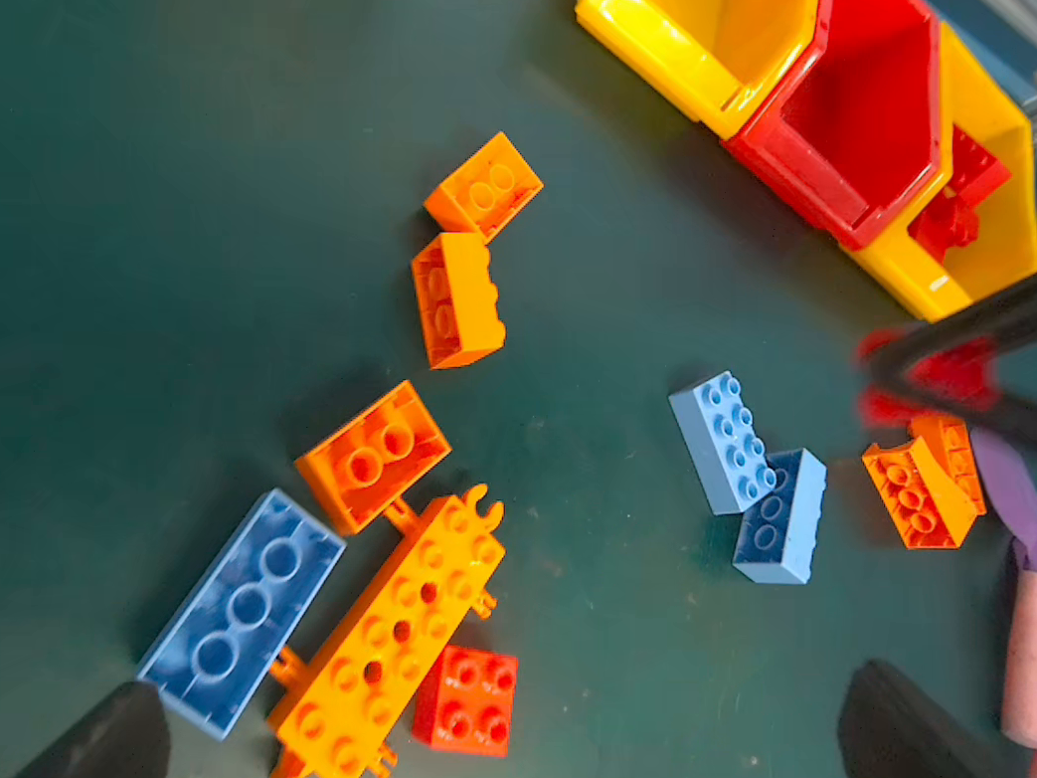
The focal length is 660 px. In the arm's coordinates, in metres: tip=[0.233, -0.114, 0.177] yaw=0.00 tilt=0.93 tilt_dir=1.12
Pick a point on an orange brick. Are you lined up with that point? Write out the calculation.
Orange brick: at (392, 444)
Going straight down, the gripper lands at: (249, 636)
Offset right in the image ≈ 0.048 m
Offset up in the image ≈ 0.061 m
Image right, in the arm's axes = (cos(yaw), sin(yaw)) = (cos(0.00), sin(0.00)) = (1.000, 0.000)
Image up, in the arm's axes = (-sin(yaw), cos(yaw)) = (0.000, 1.000)
Move = offset right × image right + offset up × image up = 0.048 × (1.000, 0.000) + 0.061 × (0.000, 1.000) = (0.048, 0.061) m
Target = tip + move = (0.233, -0.114) + (0.048, 0.061) = (0.281, -0.053) m
Length of the move = √(0.048² + 0.061²) = 0.078 m
Lined up (within 0.02 m)? 0.078 ≥ 0.02, so no
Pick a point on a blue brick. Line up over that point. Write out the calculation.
Blue brick: at (206, 664)
Going straight down, the gripper lands at: (249, 636)
Offset right in the image ≈ -0.012 m
Offset up in the image ≈ -0.007 m
Image right, in the arm's axes = (cos(yaw), sin(yaw)) = (cos(0.00), sin(0.00)) = (1.000, 0.000)
Image up, in the arm's axes = (-sin(yaw), cos(yaw)) = (0.000, 1.000)
Move = offset right × image right + offset up × image up = -0.012 × (1.000, 0.000) + (-0.007) × (0.000, 1.000) = (-0.012, -0.007) m
Target = tip + move = (0.233, -0.114) + (-0.012, -0.007) = (0.221, -0.121) m
Length of the move = √((-0.012)² + (-0.007)²) = 0.014 m
Lined up to begin with (within 0.02 m)? 0.014 < 0.02, so yes
